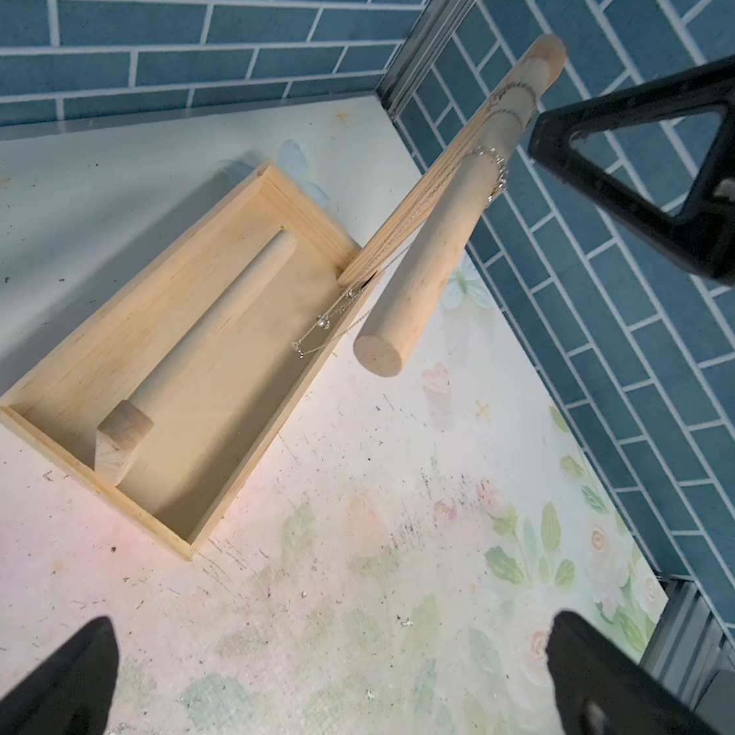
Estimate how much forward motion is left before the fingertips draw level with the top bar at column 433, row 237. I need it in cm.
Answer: 10.7 centimeters
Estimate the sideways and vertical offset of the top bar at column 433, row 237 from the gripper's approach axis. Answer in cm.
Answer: right 3.8 centimeters, up 5.5 centimeters
